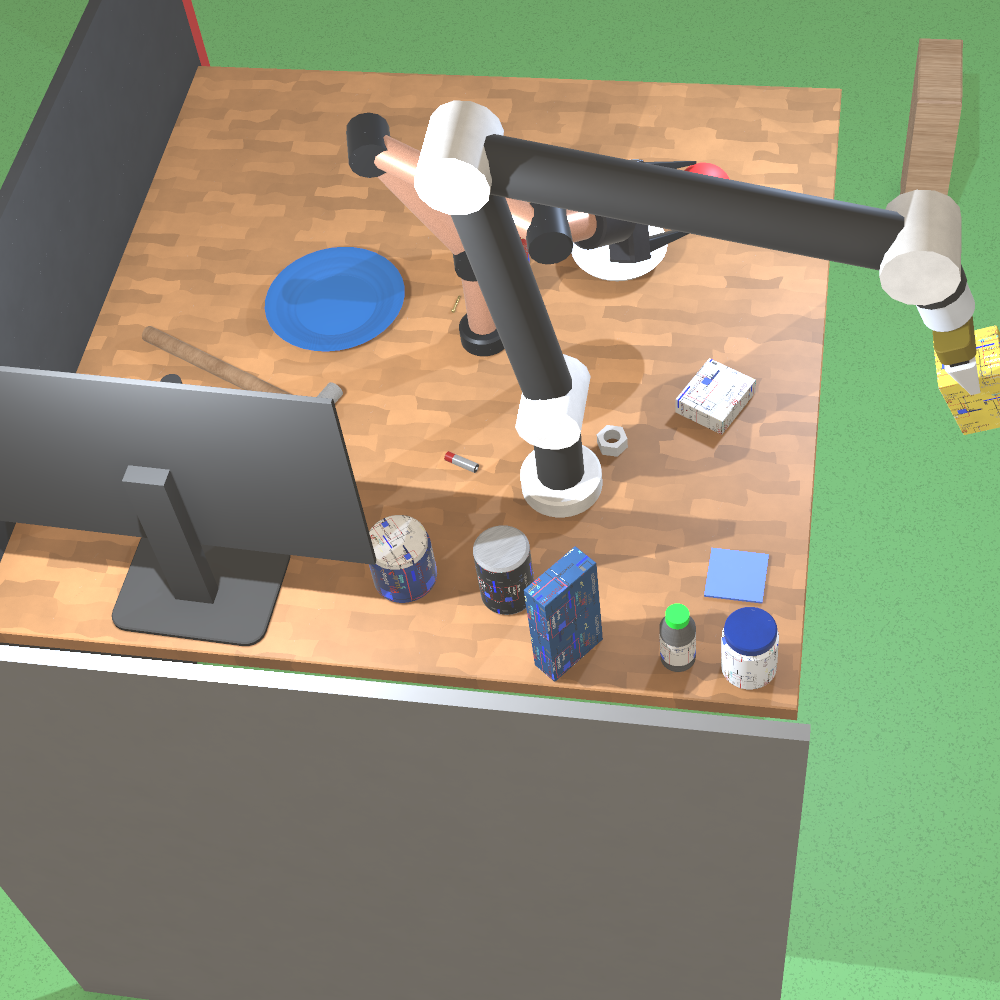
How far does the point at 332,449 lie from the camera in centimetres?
201.0

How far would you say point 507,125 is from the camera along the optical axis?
9.330 feet

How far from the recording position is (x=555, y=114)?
284.9cm

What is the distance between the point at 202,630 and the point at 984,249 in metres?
2.132

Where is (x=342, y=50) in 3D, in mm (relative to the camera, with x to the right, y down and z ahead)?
(-396, -1130, 4280)

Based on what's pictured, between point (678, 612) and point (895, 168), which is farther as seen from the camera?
point (895, 168)

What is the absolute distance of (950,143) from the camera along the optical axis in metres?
3.458

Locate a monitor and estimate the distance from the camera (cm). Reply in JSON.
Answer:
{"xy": [183, 490], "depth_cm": 214.8}

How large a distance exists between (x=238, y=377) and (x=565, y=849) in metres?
0.890

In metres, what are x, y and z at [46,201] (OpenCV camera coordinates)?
(-0.655, -0.431, 2.459)

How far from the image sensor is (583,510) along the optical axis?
235.4 centimetres

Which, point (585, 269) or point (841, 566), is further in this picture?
point (841, 566)

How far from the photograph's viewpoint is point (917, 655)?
311.0 centimetres

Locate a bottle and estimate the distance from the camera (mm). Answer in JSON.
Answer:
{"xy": [677, 639], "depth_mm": 2137}

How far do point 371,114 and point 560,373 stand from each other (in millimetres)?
428

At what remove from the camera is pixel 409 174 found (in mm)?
2204

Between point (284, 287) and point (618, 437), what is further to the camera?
point (284, 287)

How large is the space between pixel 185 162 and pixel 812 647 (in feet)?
4.644

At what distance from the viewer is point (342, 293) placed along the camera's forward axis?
264.5 cm
